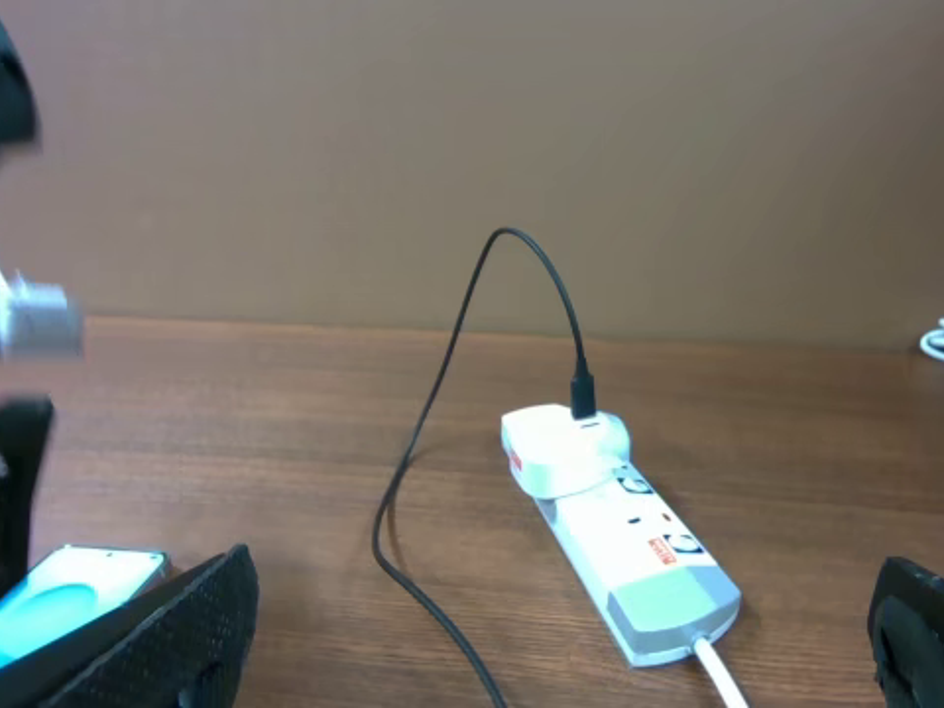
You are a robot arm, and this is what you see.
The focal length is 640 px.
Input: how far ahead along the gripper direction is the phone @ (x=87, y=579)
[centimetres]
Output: 17.3 cm.
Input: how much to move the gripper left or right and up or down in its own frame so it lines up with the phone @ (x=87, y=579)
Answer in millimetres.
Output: Left by 246 mm and down by 170 mm.
